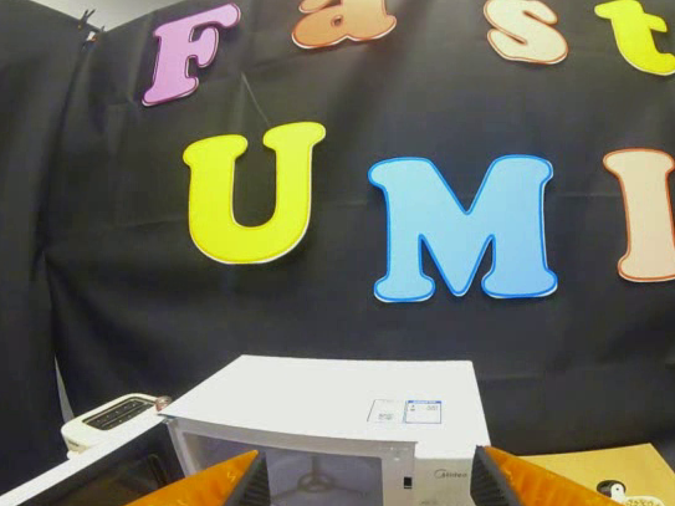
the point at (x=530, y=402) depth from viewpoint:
68 centimetres.
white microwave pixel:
(x=342, y=419)
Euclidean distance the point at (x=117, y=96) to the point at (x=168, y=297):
59 centimetres.
